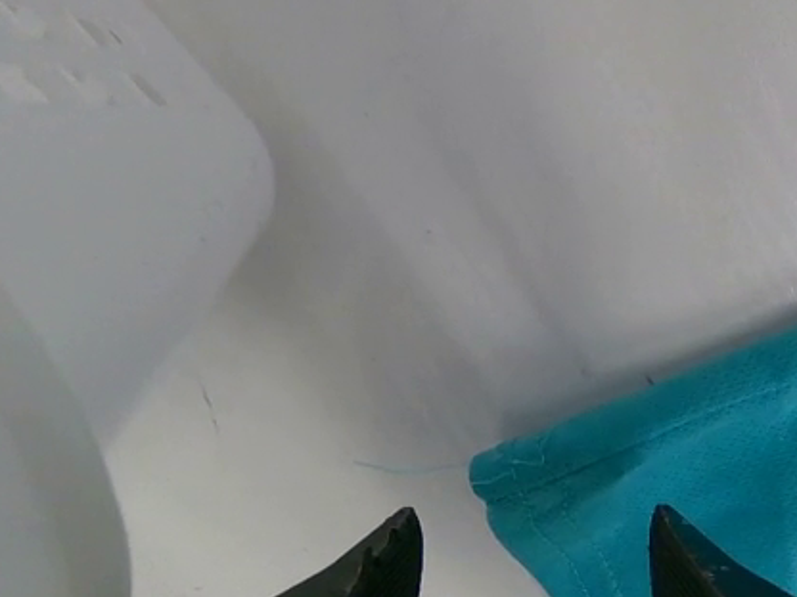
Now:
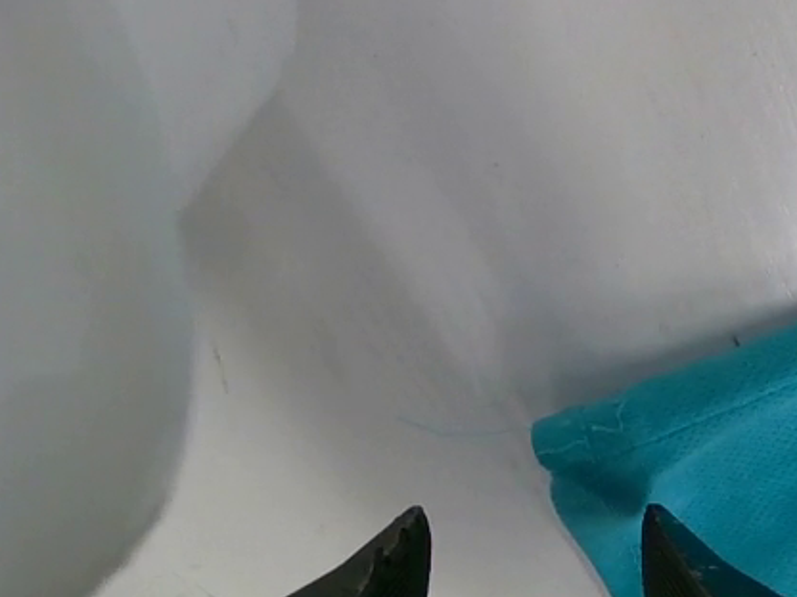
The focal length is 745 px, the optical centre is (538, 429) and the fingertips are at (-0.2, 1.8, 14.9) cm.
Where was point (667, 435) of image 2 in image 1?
[583, 467]
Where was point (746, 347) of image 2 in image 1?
[657, 386]
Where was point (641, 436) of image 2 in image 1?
[560, 468]
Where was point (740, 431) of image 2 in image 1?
[656, 461]
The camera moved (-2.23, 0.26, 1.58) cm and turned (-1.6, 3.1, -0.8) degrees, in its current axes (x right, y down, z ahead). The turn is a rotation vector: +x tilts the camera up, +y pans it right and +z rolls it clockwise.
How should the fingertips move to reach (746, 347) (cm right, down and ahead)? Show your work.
Match in image 1: (657, 386)
Lens distortion: small
Without the rotation = (657, 386) rotated by (1.6, -3.1, 0.8) degrees = (617, 367)
Disparity in x = 617 - 746 = -129 px
Pixels from centre = 617 - 538 = 79 px
Depth = (focal length * move right - pixels from centre * move ahead) / disparity = (745 * (-2.23) - 79 * 1.58) / (-129) = (-1661.35 - 124.82) / (-129) = -1786.17 / (-129) = 13.8 cm
Right of the camera = (x - centre x) * depth / focal length = (746 - 538) * 13.8 / 745 = 3.9 cm
Down from the camera = (y - centre y) * depth / focal length = (347 - 429) * 13.8 / 745 = -1.5 cm
Offset = (right, down, depth) - fingertips = (3.9, -1.5, 13.8) - (-0.2, 1.8, 14.9) = (4.1, -3.3, -1.1) cm
Between the fingers? no
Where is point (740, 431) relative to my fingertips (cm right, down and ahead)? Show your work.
Match in image 1: (656, 461)
Lens distortion: small
Without the rotation = (656, 461) rotated by (1.6, -3.1, 0.8) degrees = (615, 441)
Disparity in x = 615 - 740 = -125 px
Pixels from centre = 615 - 538 = 77 px
Depth = (focal length * move right - pixels from centre * move ahead) / disparity = (745 * (-2.23) - 77 * 1.58) / (-125) = (-1661.35 - 121.66) / (-125) = -1783.01 / (-125) = 14.3 cm
Right of the camera = (x - centre x) * depth / focal length = (740 - 538) * 14.3 / 745 = 3.9 cm
Down from the camera = (y - centre y) * depth / focal length = (431 - 429) * 14.3 / 745 = 0.0 cm
Offset = (right, down, depth) - fingertips = (3.9, 0.0, 14.3) - (-0.2, 1.8, 14.9) = (4.1, -1.8, -0.6) cm
Between the fingers? maybe
